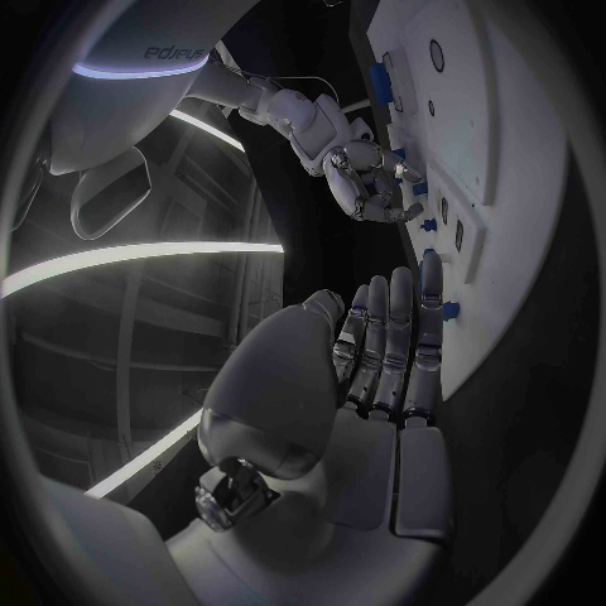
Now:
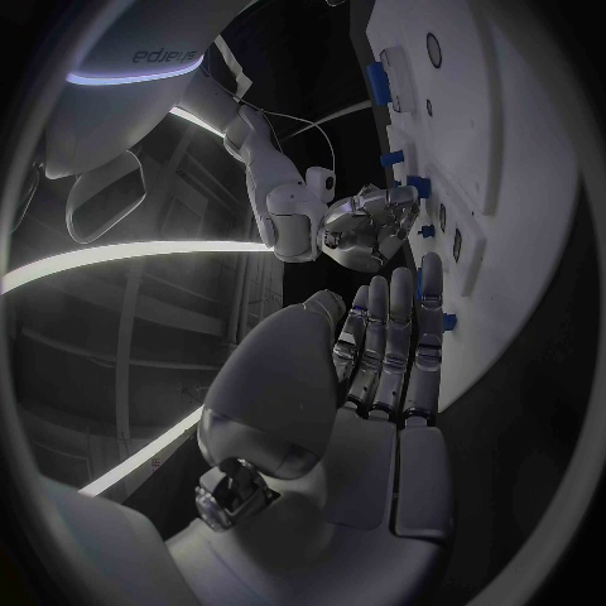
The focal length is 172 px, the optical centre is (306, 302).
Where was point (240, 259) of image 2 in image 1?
[239, 260]
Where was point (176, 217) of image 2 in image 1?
[175, 219]
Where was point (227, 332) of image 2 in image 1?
[227, 333]
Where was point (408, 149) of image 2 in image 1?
[409, 147]
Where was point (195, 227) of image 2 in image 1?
[194, 229]
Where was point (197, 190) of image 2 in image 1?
[196, 191]
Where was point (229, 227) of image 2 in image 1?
[228, 229]
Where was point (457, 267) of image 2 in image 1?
[459, 255]
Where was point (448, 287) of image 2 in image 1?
[451, 277]
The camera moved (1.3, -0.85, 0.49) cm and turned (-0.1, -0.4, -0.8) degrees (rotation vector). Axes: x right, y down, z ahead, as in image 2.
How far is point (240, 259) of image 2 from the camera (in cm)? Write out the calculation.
Same point in image 1: (239, 260)
Lens distortion: too large to triangulate
Estimated depth ~ 201.3 cm
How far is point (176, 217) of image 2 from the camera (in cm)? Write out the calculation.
Same point in image 1: (175, 219)
Lens distortion: too large to triangulate
Estimated depth ~ 176.9 cm
